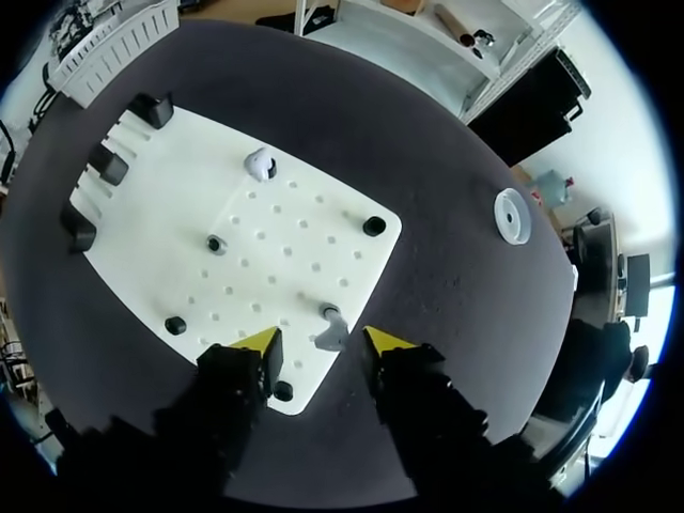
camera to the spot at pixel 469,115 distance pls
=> 894 mm
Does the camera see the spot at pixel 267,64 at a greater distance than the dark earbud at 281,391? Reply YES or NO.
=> YES
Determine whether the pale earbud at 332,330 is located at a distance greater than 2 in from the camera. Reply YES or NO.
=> YES
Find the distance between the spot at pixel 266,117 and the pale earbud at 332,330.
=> 167 mm
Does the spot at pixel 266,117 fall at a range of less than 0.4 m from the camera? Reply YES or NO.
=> YES
